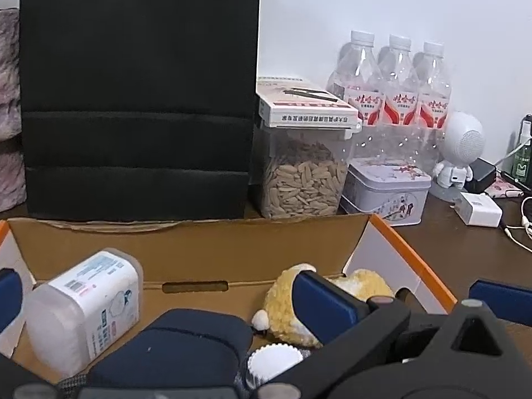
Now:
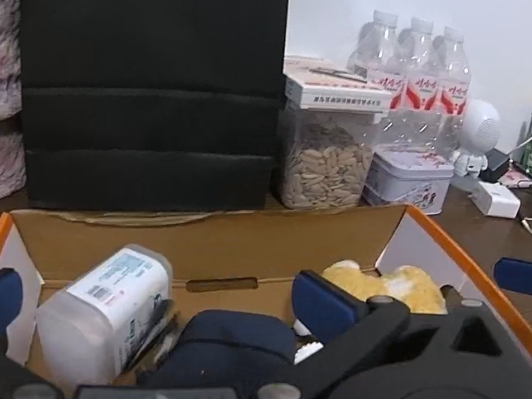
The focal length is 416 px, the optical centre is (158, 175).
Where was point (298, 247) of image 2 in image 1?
[265, 253]
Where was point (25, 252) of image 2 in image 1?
[19, 255]
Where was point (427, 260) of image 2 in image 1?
[385, 265]
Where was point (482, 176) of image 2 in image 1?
[467, 186]
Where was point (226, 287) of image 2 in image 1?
[198, 289]
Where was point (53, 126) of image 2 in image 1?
[49, 146]
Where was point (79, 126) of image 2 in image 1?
[73, 146]
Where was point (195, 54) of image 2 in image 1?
[174, 79]
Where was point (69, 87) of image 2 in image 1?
[63, 111]
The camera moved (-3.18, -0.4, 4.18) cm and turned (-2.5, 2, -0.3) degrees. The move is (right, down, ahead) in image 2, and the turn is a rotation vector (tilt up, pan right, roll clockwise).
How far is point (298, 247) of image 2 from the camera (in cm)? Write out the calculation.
In image 1: (265, 253)
Lens distortion: too large to triangulate
Depth by eye ≈ 31.7 cm
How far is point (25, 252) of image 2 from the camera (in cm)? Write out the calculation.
In image 1: (19, 255)
Lens distortion: too large to triangulate
Depth by eye ≈ 29.4 cm
